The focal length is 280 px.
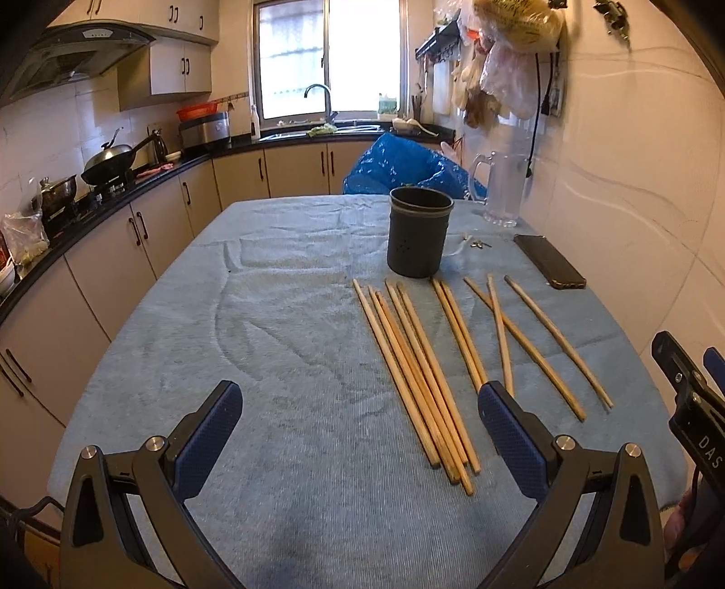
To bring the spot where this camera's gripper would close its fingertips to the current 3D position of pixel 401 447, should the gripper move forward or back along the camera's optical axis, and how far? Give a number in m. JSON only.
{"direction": "forward", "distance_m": 0.055}

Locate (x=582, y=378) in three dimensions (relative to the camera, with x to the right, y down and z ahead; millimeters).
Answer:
(234, 80, 219)

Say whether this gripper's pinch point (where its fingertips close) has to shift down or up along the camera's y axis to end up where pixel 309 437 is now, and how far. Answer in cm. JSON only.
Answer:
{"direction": "down", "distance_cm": 6.8}

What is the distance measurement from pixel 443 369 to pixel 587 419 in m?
0.159

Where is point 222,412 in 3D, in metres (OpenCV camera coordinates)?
(-0.053, 0.042, 0.091)

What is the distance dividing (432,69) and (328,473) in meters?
2.034

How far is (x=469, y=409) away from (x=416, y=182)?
2.713 ft

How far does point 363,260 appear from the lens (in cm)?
39.2

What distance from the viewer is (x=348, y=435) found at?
0.194 m

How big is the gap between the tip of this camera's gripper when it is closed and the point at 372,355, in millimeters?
130

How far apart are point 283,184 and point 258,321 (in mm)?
1424

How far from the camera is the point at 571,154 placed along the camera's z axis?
1.483 ft

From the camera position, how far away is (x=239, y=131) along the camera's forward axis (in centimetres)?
167.5

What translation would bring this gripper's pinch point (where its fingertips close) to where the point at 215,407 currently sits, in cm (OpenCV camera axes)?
(-5.3, 0.4, -4.3)

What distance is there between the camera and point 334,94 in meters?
1.630

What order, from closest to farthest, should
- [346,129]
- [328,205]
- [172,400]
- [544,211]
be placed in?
[172,400]
[328,205]
[544,211]
[346,129]

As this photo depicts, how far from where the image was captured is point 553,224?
0.580m

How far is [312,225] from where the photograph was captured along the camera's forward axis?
48.6 centimetres

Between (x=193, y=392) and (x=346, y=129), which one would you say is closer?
(x=193, y=392)

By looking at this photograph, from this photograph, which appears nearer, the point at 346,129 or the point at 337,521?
the point at 337,521

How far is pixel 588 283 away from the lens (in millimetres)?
460

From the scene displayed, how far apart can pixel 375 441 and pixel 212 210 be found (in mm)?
1701

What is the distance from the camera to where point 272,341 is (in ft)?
0.887

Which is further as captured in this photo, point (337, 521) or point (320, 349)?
point (320, 349)

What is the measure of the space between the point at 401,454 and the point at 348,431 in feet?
0.145

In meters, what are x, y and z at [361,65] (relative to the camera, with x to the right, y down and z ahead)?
(0.004, -1.725, 1.482)

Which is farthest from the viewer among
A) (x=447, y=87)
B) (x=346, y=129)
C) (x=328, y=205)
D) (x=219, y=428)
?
(x=346, y=129)
